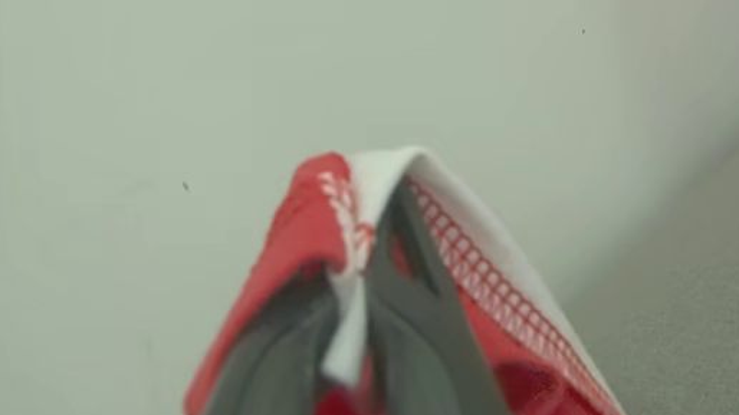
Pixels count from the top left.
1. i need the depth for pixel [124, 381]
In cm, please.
57.6 centimetres
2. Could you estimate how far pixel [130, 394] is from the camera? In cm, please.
58.0 centimetres
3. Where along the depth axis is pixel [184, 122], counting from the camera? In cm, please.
58.9 centimetres
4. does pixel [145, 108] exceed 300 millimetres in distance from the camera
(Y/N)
Y
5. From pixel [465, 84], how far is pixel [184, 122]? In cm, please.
33.3 centimetres
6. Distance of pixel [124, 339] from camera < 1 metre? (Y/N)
Y
